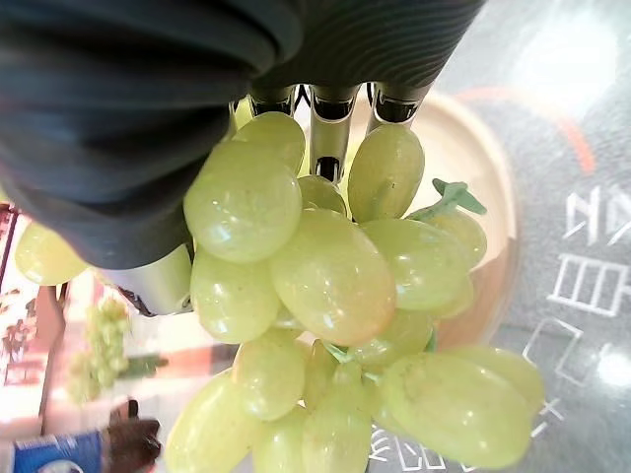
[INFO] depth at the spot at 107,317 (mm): 563
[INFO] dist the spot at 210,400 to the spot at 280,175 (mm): 66
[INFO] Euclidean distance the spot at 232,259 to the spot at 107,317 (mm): 604
